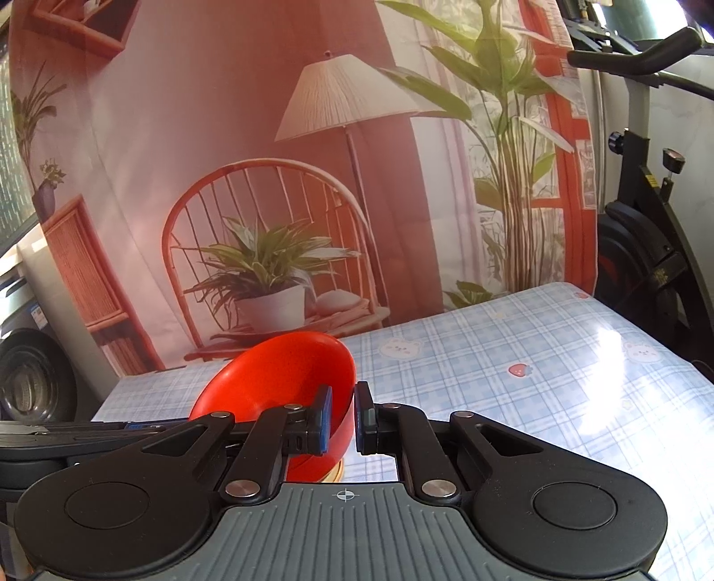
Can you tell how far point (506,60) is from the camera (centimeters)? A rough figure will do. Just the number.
41

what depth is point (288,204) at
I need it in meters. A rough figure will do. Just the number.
0.55

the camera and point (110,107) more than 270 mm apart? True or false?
true

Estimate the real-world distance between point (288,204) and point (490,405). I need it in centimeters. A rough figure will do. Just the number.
45

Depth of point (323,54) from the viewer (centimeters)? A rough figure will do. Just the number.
42

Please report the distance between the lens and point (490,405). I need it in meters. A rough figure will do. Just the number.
0.34

